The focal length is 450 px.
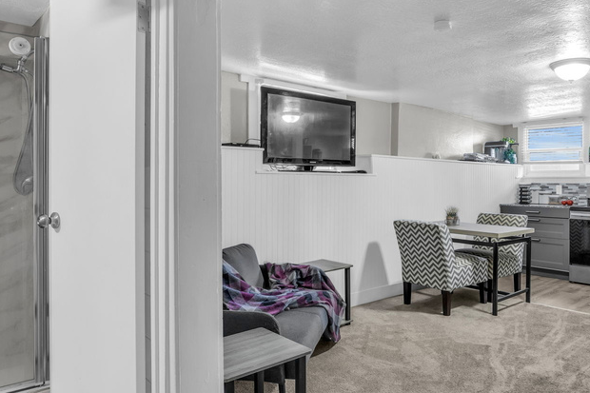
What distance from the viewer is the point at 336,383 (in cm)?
276

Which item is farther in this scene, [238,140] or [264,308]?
[238,140]

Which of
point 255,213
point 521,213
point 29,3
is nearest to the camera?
point 29,3

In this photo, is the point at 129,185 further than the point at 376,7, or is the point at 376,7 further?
the point at 376,7

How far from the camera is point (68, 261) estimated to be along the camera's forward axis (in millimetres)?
1994

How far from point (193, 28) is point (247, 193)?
88.7 inches

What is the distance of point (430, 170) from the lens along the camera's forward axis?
5.22 m

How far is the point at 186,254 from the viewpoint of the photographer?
162cm

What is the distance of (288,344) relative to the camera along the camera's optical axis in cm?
199

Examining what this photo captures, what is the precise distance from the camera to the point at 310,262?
13.7 ft

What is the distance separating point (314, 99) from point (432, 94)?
4.48ft

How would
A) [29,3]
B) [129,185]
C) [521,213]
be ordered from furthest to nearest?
[521,213] → [29,3] → [129,185]

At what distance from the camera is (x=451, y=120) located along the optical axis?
5831 mm

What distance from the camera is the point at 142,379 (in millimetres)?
1676

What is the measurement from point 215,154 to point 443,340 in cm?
258

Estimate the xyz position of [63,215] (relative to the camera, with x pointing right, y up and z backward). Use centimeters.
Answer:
(-92, -7, -200)

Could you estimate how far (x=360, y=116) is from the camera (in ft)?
16.3

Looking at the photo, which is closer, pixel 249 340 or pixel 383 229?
pixel 249 340

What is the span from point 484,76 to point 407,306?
233cm

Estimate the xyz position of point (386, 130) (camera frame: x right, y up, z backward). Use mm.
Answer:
(1109, 784, -5232)

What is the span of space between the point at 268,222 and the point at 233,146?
0.71m

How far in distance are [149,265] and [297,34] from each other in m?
1.94

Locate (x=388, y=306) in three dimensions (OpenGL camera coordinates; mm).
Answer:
(951, -1101, -4424)
